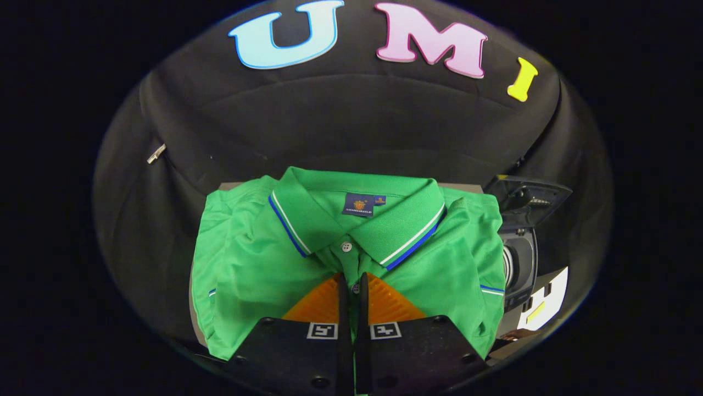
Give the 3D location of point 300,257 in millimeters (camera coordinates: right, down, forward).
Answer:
(-50, 54, 155)

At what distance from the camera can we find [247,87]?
13.74 inches

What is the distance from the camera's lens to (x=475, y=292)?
0.361 ft

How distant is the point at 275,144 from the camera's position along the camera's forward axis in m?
0.590

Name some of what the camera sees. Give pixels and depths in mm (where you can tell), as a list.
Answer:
- small dark washing machine (522, 264)
- folded green polo shirt (264, 264): 149 mm

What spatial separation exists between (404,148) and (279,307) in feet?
2.227

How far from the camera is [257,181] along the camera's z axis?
0.216 m

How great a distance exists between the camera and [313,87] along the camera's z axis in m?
0.404

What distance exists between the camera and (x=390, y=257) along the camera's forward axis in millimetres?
142

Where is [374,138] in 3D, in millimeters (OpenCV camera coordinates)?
(70, -274, 603)

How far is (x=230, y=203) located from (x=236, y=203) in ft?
0.047

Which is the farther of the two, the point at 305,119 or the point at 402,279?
the point at 305,119

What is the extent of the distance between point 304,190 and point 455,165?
2.555 ft

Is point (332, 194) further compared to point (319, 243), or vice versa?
point (332, 194)

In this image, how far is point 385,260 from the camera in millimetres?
141

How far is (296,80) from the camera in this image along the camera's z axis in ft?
1.216

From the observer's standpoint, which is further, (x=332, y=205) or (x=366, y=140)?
(x=366, y=140)

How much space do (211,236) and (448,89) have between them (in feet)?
2.351
